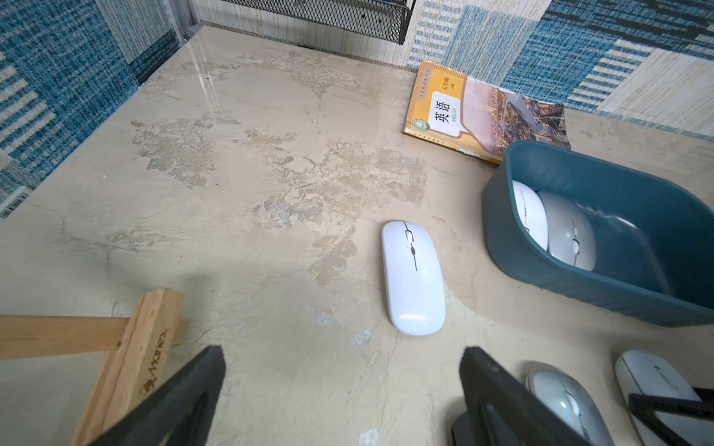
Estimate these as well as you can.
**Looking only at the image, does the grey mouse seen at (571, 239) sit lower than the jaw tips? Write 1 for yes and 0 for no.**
0

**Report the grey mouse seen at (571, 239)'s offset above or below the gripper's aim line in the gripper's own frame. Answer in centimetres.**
down by 6.2 cm

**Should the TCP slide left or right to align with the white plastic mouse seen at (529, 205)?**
right

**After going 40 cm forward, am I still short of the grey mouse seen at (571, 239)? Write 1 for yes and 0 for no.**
0

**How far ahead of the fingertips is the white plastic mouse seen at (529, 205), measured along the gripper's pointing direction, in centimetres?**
20.2 cm

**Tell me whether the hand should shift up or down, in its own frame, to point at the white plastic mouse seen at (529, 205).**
down

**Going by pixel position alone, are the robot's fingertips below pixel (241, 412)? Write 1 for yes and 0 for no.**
0

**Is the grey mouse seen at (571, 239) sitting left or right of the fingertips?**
right

